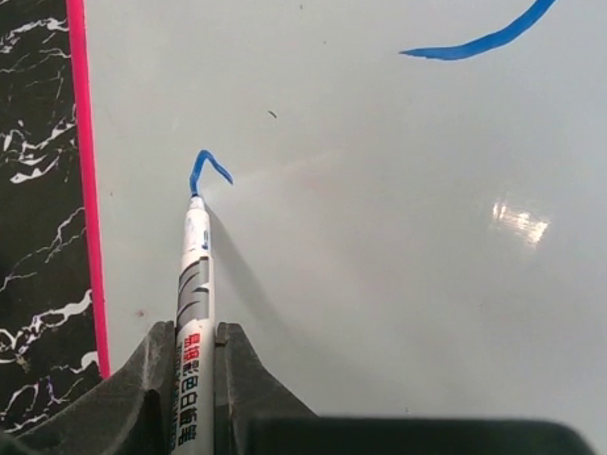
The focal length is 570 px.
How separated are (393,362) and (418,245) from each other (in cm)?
4.9

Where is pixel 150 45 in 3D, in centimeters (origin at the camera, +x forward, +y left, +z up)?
(16.5, 4.4, 5.3)

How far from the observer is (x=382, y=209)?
0.18 m

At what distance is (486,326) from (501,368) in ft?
0.06

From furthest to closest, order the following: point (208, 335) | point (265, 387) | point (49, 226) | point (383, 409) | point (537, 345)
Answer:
point (49, 226), point (383, 409), point (537, 345), point (208, 335), point (265, 387)

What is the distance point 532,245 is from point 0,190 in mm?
330

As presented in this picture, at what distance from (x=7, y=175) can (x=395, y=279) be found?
29.5 centimetres

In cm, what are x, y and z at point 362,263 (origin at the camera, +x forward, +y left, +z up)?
(18.9, -1.9, -1.2)

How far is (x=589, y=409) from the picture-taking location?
187mm

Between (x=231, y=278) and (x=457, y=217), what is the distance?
82mm

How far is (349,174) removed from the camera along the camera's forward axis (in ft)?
0.57

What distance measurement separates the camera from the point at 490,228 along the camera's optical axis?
16.8 cm

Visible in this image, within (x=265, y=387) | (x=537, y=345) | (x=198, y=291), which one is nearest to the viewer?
(x=265, y=387)

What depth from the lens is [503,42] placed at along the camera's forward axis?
5.29 inches

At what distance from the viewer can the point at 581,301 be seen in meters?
0.17

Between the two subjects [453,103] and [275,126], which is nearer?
[453,103]

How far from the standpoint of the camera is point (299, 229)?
0.19 meters

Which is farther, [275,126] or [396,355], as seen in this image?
[396,355]

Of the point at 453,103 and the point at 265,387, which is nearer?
the point at 265,387

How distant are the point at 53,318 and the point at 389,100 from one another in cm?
25.5

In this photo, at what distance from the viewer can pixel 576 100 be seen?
0.14 meters

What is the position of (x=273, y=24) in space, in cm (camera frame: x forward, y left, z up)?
(15.1, 0.8, 5.2)

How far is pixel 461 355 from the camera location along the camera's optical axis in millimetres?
193
